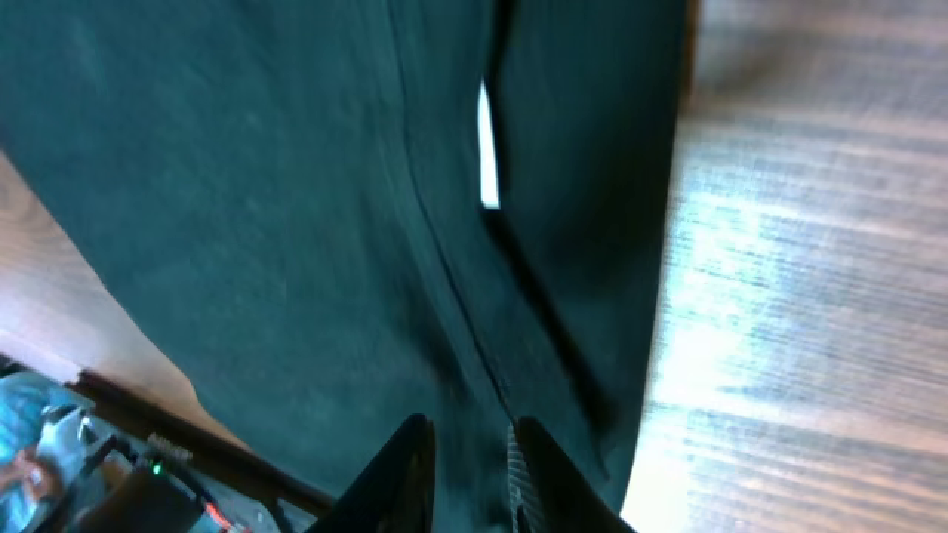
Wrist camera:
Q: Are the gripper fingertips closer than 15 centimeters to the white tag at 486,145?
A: yes
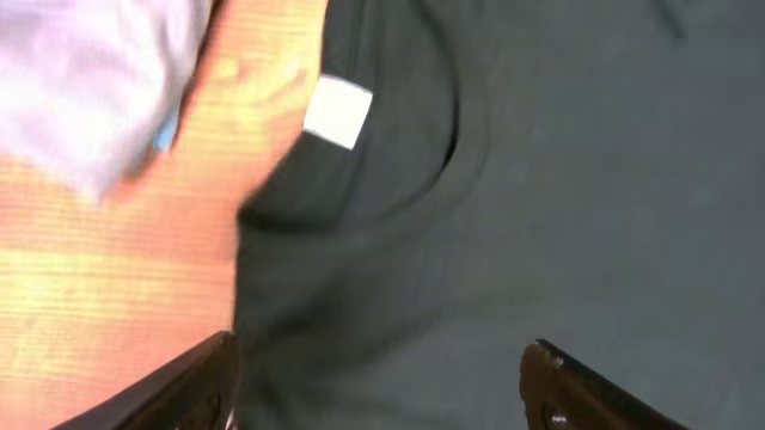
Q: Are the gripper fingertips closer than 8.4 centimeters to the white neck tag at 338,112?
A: no
